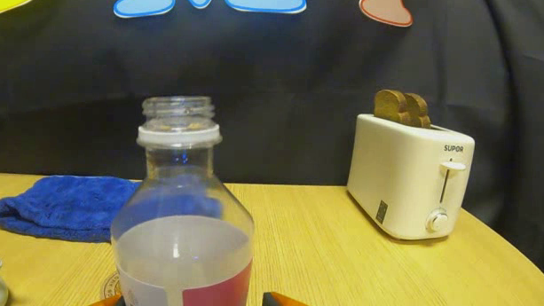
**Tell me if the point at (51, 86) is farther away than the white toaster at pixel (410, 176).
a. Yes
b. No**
a

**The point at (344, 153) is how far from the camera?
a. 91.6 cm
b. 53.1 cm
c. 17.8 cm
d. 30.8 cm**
b

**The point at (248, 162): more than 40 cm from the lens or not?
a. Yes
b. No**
a

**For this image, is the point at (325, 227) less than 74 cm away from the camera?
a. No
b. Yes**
b

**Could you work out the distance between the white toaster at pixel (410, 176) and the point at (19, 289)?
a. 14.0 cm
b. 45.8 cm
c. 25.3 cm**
b

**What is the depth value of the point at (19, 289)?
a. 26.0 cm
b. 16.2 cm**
b

